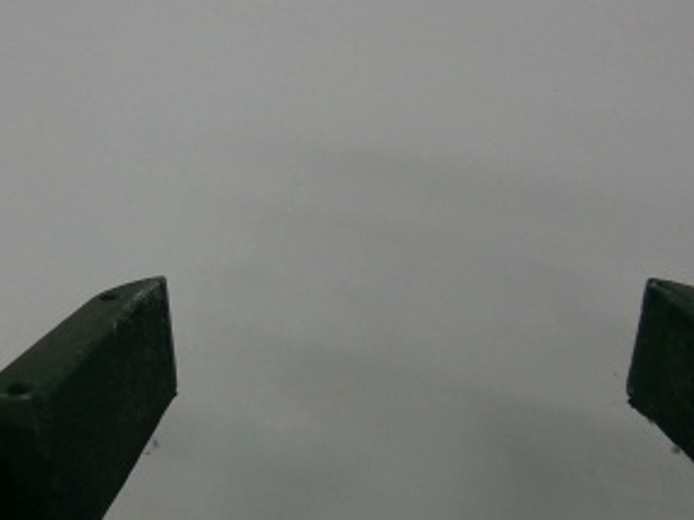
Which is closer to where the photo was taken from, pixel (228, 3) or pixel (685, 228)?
pixel (685, 228)
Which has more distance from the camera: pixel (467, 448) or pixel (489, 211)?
pixel (489, 211)
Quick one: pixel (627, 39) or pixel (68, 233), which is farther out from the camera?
pixel (627, 39)
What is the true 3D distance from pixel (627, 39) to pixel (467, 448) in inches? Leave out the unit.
6.6
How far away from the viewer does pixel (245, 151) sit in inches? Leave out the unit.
6.6
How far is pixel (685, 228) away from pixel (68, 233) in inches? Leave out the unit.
7.0
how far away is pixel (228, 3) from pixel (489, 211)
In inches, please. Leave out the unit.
5.4
